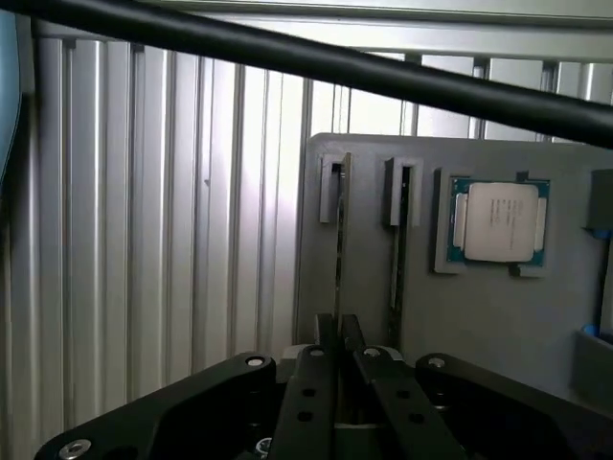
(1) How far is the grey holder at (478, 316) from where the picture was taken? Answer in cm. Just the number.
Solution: 21.8
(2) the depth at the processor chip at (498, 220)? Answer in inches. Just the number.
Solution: 7.9
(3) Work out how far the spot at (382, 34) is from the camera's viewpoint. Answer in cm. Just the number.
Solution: 21.5
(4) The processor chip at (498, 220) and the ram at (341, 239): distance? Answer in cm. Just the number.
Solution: 8.5
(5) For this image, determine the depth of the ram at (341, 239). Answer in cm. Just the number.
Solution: 21.4
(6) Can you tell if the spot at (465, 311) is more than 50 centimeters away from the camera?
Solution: no
